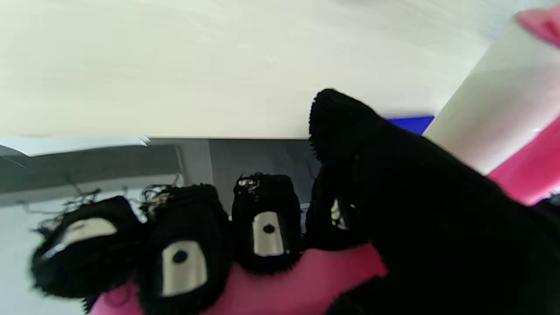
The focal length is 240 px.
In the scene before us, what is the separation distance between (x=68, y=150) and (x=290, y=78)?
41.4 cm

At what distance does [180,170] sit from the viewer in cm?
47.1

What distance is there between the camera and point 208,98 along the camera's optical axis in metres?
0.27

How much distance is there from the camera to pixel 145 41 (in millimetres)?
167

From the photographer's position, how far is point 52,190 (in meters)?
0.39

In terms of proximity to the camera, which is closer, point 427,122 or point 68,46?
point 68,46

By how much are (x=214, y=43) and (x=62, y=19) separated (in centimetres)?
9.0

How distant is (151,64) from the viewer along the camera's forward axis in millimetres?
194

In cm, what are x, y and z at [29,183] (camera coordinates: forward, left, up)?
(37.9, 39.2, -3.5)

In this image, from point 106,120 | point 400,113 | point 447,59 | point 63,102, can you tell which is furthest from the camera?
point 400,113

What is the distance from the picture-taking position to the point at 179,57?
0.623 ft

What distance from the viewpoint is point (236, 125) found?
0.37 m

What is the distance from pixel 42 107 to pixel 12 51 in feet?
0.32

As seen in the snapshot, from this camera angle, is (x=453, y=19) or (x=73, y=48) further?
(x=453, y=19)

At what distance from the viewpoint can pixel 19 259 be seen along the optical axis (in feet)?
1.14

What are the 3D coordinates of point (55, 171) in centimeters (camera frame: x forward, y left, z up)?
(39.7, 36.4, -1.7)

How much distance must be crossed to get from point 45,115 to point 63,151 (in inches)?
8.05

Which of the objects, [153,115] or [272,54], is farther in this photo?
[153,115]

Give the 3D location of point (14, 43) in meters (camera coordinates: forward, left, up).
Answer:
(0.149, 0.165, 0.076)

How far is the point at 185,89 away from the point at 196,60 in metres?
0.05

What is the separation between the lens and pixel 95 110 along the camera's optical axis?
0.26 meters

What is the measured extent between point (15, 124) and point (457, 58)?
49.1 centimetres

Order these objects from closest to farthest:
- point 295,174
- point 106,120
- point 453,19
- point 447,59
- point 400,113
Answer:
point 453,19 < point 447,59 < point 106,120 < point 400,113 < point 295,174
